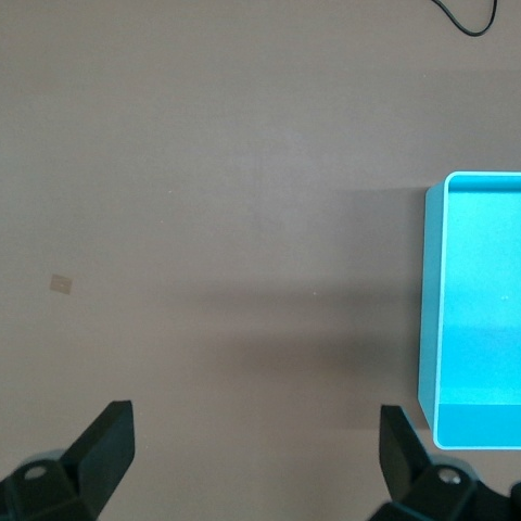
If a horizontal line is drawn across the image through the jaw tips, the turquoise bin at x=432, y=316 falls above it.
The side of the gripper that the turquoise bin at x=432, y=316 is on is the right.
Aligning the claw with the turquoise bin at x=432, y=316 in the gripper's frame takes 18.8 cm right and 4.5 cm down.
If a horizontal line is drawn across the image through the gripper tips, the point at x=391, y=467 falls below it.
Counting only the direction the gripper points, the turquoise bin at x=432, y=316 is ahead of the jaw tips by 33.8 cm.
